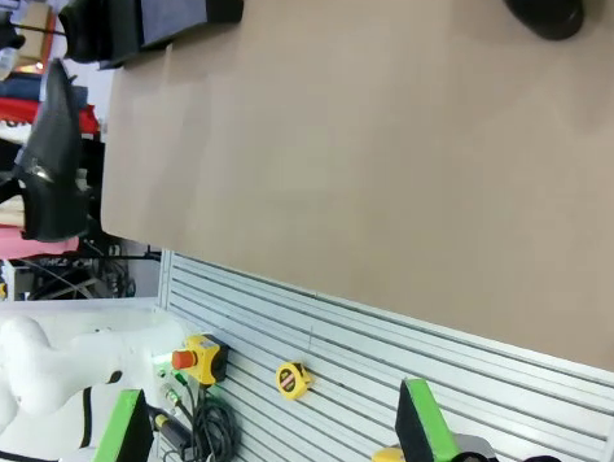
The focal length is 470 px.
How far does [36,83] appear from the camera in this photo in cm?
159.7

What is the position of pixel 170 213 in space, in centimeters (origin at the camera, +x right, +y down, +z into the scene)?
(-23.9, -3.2, 80.4)

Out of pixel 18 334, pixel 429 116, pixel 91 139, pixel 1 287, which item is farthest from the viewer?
pixel 1 287

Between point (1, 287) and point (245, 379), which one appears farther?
point (1, 287)

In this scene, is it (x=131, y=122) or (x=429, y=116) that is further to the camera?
(x=131, y=122)

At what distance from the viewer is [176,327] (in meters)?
0.995

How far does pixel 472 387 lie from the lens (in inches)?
21.26

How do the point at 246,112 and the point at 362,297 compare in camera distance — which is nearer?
the point at 362,297

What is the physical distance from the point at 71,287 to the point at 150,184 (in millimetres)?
2833

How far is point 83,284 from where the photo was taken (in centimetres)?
331.0

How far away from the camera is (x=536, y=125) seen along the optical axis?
1.222 feet

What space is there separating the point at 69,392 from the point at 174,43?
706 millimetres

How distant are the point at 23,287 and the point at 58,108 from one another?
3.088 meters

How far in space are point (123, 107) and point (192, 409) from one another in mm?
681

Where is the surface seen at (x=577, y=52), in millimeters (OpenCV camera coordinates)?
(236, -156, 342)

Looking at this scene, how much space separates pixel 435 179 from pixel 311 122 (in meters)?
0.189

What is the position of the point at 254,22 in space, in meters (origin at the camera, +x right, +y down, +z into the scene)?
(-0.073, -0.310, 0.654)

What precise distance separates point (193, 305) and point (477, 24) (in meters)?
0.799

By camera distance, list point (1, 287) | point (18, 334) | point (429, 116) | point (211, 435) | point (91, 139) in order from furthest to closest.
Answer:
point (1, 287) → point (91, 139) → point (211, 435) → point (18, 334) → point (429, 116)

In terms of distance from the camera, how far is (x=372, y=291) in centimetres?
49.6

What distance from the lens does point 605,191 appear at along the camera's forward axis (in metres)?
0.329

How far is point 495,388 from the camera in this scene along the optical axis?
0.518 m

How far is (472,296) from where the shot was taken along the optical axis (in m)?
0.414
